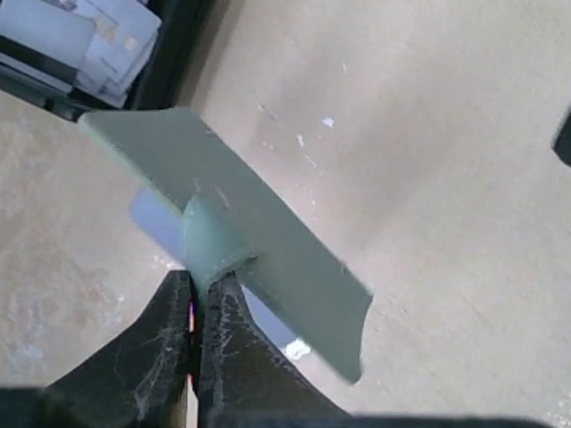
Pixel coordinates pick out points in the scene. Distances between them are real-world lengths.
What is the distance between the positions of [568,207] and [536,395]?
0.12 metres

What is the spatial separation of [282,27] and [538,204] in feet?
0.65

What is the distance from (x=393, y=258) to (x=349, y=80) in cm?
11.9

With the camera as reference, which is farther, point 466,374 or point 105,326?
point 105,326

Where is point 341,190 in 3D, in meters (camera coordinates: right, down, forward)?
(0.036, -0.016, 0.412)

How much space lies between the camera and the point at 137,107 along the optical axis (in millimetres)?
392

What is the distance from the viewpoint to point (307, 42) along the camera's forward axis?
41.2 centimetres

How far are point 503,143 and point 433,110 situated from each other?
4.7 cm

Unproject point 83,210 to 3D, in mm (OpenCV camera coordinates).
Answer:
(-151, -2, 453)

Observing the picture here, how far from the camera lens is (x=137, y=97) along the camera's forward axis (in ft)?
1.28

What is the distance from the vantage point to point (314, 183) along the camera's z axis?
415 millimetres

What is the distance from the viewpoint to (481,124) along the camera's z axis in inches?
15.40

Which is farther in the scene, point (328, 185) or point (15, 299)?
point (15, 299)

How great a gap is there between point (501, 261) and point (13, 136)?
1.190ft

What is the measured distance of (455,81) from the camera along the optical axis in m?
0.39

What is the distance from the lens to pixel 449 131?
395mm

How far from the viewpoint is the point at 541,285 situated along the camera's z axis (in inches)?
15.31

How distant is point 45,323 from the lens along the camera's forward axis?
46.4 centimetres

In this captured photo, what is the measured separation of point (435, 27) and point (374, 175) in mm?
101

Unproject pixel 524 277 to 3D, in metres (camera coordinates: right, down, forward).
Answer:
(0.145, 0.039, 0.391)

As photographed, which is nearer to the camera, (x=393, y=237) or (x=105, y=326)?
(x=393, y=237)
